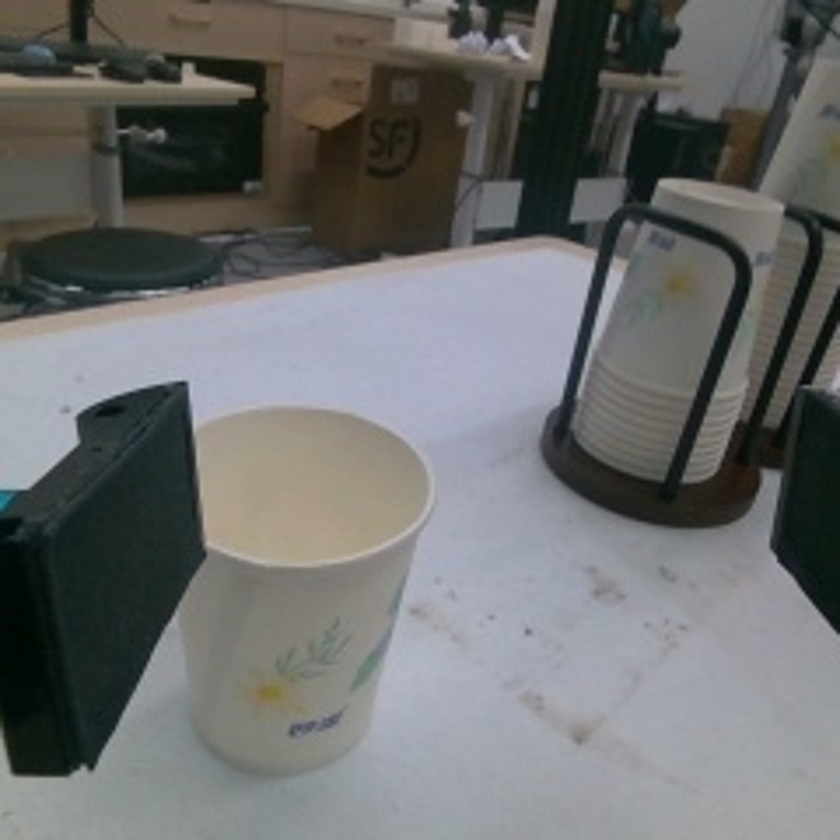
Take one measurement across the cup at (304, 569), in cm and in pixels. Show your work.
Physical size ≈ 10.1 cm
Edge pixels: (285, 776), (320, 411)
Apparent size = √((320 - 285)² + (776 - 411)²) = 367 px
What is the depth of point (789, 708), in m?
0.253
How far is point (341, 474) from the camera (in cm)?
22.0
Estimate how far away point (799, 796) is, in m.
0.223
